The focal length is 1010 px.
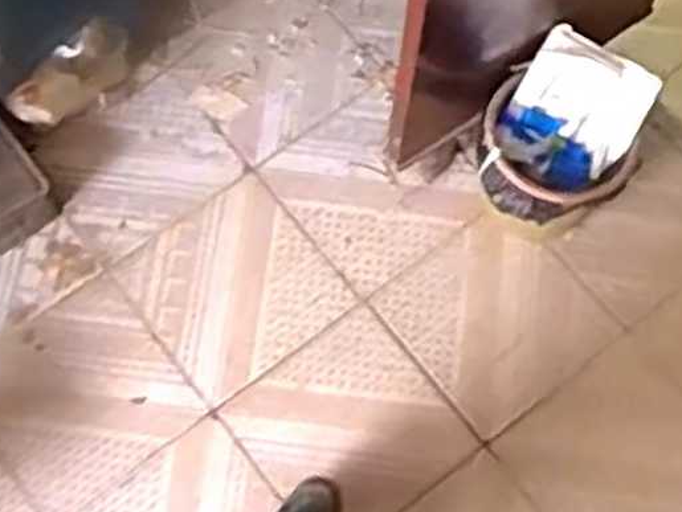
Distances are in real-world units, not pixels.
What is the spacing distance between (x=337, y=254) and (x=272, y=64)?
0.369 meters

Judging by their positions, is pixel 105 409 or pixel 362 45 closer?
pixel 105 409

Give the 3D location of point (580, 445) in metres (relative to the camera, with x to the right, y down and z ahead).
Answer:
(0.371, 0.294, 1.576)

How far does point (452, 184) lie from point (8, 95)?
72.0cm

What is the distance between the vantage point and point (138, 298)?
163.2cm

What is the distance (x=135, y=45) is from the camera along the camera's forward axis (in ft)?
5.567

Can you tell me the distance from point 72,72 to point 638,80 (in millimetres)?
864

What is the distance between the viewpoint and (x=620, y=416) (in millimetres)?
1594

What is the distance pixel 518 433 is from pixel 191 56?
0.843 m

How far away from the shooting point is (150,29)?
171.5 centimetres

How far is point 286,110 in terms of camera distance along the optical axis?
1.739 m

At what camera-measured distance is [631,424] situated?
1.593 meters

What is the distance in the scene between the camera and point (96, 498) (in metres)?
1.531

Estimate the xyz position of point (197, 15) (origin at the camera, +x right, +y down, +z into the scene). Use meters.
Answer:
(-0.250, -0.421, 1.756)

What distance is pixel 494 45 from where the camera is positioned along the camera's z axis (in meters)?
1.468

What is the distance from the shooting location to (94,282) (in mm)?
1635

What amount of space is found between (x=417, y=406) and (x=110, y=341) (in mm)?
501

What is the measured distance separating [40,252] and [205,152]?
1.057ft

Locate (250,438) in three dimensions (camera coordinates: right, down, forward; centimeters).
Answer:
(-14.1, 28.5, 156.1)
